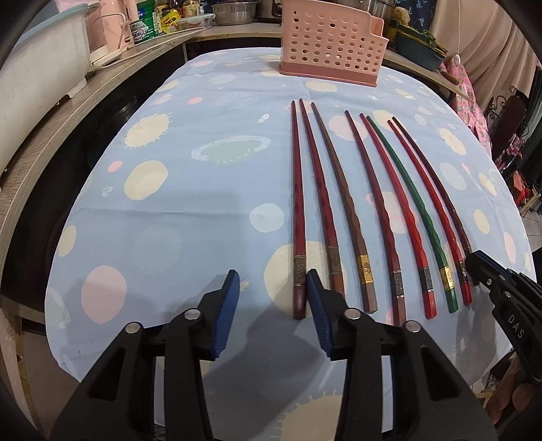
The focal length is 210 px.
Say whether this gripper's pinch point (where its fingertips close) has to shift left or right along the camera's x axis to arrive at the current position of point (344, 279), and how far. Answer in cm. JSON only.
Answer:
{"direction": "right", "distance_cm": 4.8}

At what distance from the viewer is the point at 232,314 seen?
97mm

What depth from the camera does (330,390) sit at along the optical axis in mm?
90

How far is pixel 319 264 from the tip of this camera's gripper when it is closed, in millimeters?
32

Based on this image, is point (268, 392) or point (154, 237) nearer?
point (268, 392)

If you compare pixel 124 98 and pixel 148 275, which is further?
pixel 124 98

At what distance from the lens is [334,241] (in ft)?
0.46

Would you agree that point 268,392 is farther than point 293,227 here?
No

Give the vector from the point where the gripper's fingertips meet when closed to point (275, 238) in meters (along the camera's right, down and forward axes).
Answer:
(0.003, -0.022, 0.010)

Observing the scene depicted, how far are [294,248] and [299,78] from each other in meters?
0.29

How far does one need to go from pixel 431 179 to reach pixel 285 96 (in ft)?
0.69

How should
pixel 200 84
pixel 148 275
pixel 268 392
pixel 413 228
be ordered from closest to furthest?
pixel 268 392 → pixel 148 275 → pixel 413 228 → pixel 200 84

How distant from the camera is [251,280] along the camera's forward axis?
126 millimetres

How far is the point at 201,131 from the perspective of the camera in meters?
0.20

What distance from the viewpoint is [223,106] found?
22.8 cm

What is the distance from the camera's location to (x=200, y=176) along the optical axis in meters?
0.17

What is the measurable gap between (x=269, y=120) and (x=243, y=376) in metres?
0.23

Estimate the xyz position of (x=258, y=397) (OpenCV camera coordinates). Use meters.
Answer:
(-0.008, 0.102, 0.088)

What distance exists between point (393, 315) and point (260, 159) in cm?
16.4

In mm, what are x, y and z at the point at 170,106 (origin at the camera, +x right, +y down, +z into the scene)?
(-142, -159, 235)

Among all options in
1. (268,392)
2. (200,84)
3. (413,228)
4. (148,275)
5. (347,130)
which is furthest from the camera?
(200,84)

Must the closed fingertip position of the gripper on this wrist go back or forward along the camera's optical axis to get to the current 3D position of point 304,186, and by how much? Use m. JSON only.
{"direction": "forward", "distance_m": 0.034}

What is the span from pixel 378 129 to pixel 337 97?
0.276ft

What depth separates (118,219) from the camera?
0.472 feet

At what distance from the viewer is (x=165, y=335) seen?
0.07 meters

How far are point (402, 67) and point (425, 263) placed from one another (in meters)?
0.72

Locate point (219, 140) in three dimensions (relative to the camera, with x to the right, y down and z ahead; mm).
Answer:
(-51, -78, 191)
